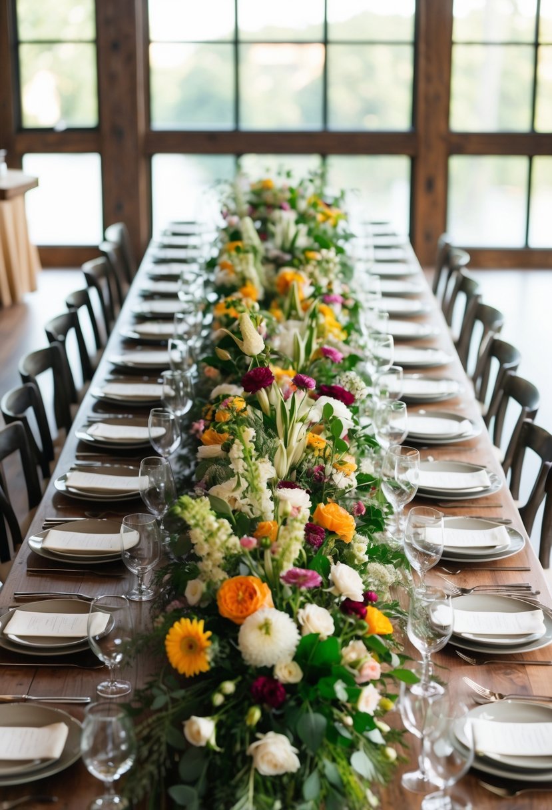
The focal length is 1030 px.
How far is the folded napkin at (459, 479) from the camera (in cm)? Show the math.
Opposite edges: (418, 480), (489, 479)
True size ≈ 19.1 cm
Size in the image = √((489 − 418)² + (480 − 479)²) = 71 px
Depth = focal length × true size / size in the image = 1030 × 19.1 / 71 = 277.1 cm
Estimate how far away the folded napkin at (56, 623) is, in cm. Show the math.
Opposite edges: (7, 623), (107, 625)
True size ≈ 19.9 cm
Size in the image = √((107 − 7)² + (625 − 623)²) = 100 px
Depth = focal length × true size / size in the image = 1030 × 19.9 / 100 = 205.0 cm
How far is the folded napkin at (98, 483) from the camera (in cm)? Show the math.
Opposite edges: (66, 480), (139, 486)
True size ≈ 19.6 cm
Size in the image = √((139 − 66)² + (486 − 480)²) = 73 px
Depth = focal length × true size / size in the image = 1030 × 19.6 / 73 = 276.5 cm
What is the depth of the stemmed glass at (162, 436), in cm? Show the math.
Opposite edges: (162, 408), (167, 458)
True size ≈ 12.5 cm
Size in the image = √((167 − 162)² + (458 − 408)²) = 50 px
Depth = focal length × true size / size in the image = 1030 × 12.5 / 50 = 257.5 cm
